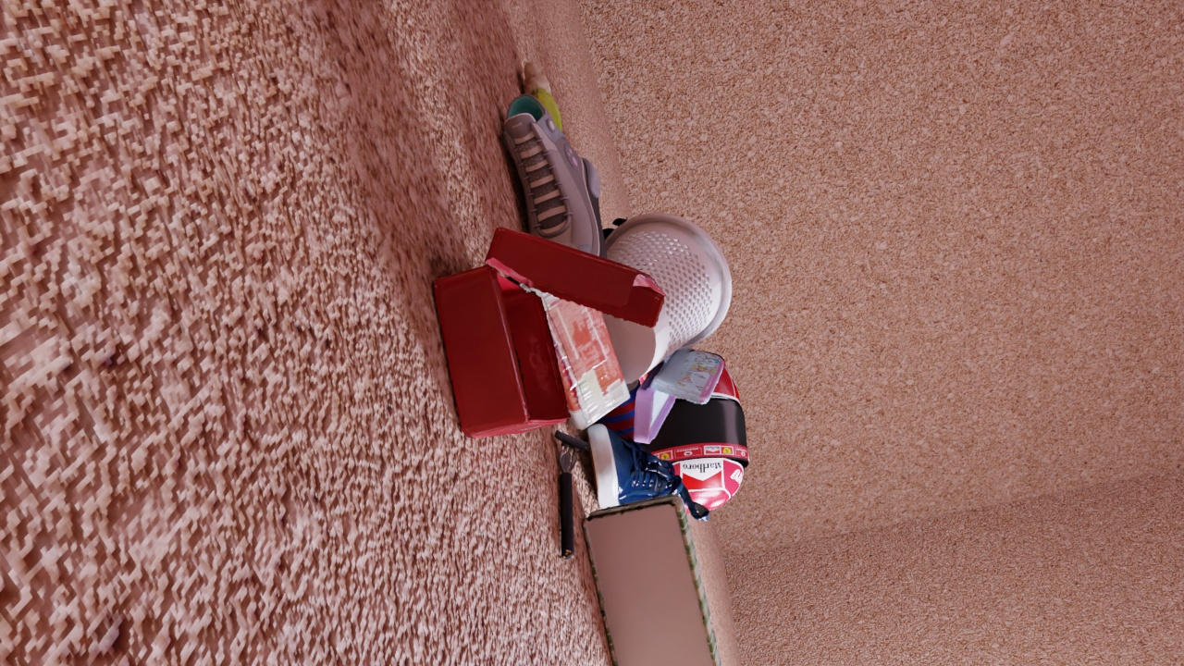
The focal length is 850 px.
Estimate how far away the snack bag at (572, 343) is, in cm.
93.1
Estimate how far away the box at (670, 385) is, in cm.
113.6
